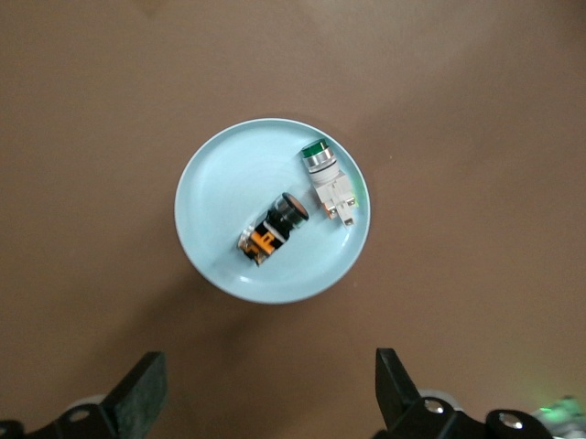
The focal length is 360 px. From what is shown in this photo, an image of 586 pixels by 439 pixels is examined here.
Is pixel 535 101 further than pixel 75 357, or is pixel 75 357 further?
pixel 75 357

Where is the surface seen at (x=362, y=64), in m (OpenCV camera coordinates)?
(0.058, -0.139, 0.309)

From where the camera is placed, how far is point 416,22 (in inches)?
11.80

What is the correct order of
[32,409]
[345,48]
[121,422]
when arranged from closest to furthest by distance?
[121,422], [345,48], [32,409]

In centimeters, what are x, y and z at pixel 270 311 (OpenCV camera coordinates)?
(-2.8, 9.7, 39.1)

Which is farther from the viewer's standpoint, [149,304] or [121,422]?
[149,304]

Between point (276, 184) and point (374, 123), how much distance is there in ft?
0.350

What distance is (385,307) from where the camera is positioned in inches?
15.58

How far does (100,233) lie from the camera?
1.155ft

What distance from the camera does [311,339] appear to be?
0.406 metres

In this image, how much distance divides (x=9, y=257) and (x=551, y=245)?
1.856 ft

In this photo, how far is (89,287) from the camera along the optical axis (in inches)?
14.65

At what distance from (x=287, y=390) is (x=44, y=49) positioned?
1.395 feet

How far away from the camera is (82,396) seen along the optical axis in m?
0.420

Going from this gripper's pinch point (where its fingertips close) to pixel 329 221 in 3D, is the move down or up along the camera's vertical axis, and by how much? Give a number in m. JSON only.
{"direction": "up", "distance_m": 0.064}

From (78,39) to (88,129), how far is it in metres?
0.073

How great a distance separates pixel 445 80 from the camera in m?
0.316

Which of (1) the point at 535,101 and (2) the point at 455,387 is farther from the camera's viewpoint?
(2) the point at 455,387

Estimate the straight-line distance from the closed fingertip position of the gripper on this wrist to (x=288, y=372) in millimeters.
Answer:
282

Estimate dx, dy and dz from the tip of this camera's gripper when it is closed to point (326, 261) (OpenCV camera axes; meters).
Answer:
(0.042, -0.023, 0.204)

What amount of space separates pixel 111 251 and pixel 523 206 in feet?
1.389

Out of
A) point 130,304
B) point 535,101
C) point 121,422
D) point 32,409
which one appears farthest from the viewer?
point 32,409

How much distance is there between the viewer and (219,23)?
29.4 cm

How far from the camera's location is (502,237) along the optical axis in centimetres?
37.2

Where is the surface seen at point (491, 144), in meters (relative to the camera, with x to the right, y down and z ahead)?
(0.187, -0.075, 0.338)

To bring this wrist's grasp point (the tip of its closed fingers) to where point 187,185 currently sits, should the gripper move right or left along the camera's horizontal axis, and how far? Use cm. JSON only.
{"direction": "left", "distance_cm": 9.2}

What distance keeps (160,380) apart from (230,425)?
35.9cm
